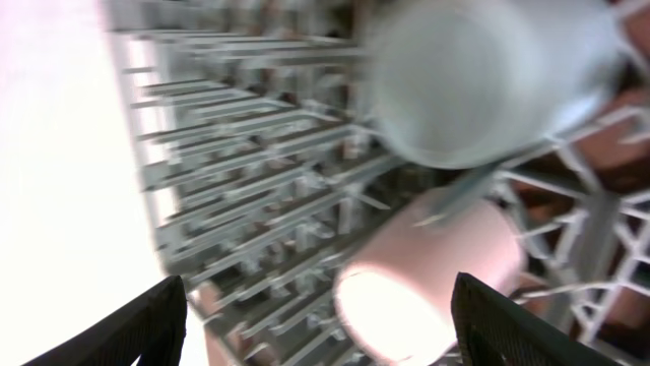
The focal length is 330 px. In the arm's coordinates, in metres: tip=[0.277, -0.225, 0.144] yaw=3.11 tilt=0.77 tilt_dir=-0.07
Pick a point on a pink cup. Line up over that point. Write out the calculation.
Pink cup: at (393, 286)
Going straight down, the gripper lands at: (488, 178)
Gap right in the picture ≈ -0.005 m
Gap up in the picture ≈ -0.028 m
Picture right, in the arm's axes = (cos(yaw), sin(yaw)) = (cos(3.11), sin(3.11)) = (-1.000, 0.032)
Picture up, in the arm's axes = (-sin(yaw), cos(yaw)) = (-0.032, -1.000)
Move = gap right × picture right + gap up × picture up = -0.005 × (-1.000, 0.032) + (-0.028) × (-0.032, -1.000) = (0.006, 0.028) m
Goal = tip + move = (0.277, -0.225) + (0.006, 0.028) = (0.283, -0.197) m
Length of the move = √(0.006² + 0.028²) = 0.029 m
Lined up before moving (within 0.02 m)? 0.029 ≥ 0.02, so no
